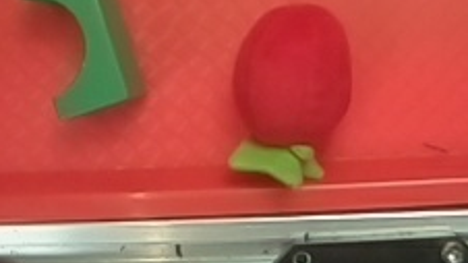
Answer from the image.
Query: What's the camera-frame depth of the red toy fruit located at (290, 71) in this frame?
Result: 9.7 inches.
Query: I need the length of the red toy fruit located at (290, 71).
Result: 2.6 inches.
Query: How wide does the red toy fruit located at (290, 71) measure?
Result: 1.7 inches.
